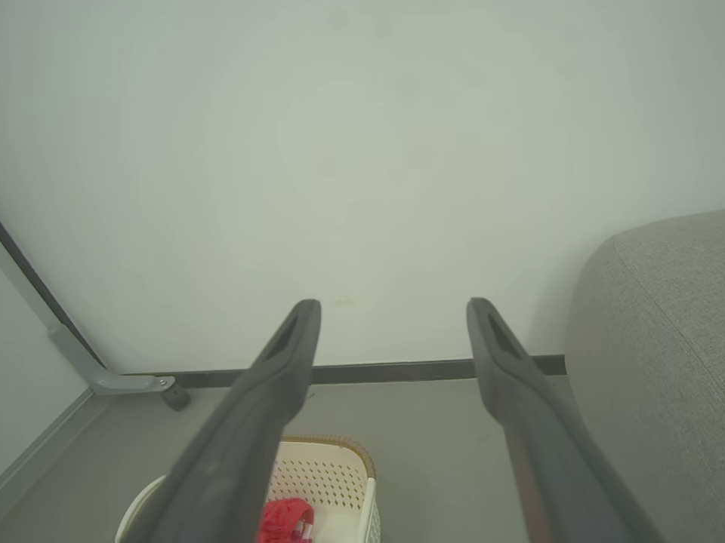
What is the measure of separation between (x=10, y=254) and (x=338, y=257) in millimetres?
676

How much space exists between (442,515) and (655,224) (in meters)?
0.49

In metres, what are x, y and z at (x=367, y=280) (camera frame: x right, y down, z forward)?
(0.010, 0.017, 0.645)

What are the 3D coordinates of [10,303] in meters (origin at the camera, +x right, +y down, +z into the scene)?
(-0.688, 0.063, 0.766)

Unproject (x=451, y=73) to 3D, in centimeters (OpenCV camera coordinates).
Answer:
(11.1, -24.6, 46.0)

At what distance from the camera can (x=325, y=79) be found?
505 millimetres

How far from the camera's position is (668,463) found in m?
0.24

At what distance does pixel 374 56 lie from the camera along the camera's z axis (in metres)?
0.47

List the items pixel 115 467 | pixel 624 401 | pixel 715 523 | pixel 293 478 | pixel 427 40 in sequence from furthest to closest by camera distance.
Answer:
pixel 115 467, pixel 293 478, pixel 427 40, pixel 624 401, pixel 715 523

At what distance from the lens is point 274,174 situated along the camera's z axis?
23.28 inches

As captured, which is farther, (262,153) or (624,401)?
(262,153)

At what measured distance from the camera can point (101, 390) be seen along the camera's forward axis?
2.844 feet

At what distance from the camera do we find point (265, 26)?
493mm

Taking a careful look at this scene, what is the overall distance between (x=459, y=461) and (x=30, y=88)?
2.933 ft

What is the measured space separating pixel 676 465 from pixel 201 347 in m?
0.84

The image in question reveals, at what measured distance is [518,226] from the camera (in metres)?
0.53

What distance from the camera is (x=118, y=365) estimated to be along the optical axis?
3.056ft

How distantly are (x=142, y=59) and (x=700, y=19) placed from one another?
699 mm

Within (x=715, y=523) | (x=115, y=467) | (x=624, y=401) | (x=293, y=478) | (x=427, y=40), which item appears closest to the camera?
(x=715, y=523)

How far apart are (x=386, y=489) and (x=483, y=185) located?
48.8cm

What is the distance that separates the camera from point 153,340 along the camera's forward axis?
85.7cm

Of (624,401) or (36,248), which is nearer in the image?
(624,401)

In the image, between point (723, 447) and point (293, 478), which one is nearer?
point (723, 447)
